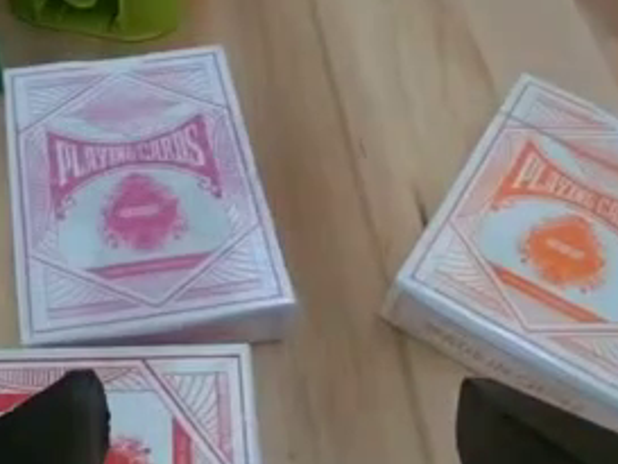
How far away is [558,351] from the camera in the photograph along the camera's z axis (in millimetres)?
181

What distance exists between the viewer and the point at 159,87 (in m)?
0.212

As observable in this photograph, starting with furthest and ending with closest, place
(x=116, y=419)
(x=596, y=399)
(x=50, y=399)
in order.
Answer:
(x=596, y=399), (x=116, y=419), (x=50, y=399)

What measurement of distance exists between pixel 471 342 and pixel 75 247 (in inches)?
3.96

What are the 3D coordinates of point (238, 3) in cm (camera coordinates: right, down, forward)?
(-2.6, -8.1, 26.8)

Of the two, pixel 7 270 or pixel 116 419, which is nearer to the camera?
pixel 116 419

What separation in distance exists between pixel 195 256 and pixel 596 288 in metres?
0.100

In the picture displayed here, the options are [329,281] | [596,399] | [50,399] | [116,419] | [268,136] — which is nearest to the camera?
[50,399]

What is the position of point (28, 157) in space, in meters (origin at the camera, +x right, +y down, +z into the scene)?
(-0.075, -0.020, 0.191)

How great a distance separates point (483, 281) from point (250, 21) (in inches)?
5.12

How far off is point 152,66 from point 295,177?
5.3cm

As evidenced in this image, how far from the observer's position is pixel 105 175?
191 millimetres

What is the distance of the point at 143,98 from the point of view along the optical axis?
20.8cm

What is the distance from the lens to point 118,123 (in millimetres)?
202

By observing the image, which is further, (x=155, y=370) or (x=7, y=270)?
(x=7, y=270)

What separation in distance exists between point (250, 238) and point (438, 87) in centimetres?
10.3

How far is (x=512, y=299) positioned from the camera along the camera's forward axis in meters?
0.188

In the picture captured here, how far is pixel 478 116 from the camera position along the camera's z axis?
25.1cm

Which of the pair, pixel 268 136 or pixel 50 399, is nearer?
pixel 50 399

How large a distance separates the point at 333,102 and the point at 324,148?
20 mm

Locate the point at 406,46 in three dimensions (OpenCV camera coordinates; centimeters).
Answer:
(3.2, -6.4, 26.6)

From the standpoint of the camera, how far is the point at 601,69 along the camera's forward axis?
0.273 meters

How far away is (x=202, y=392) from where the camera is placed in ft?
0.525
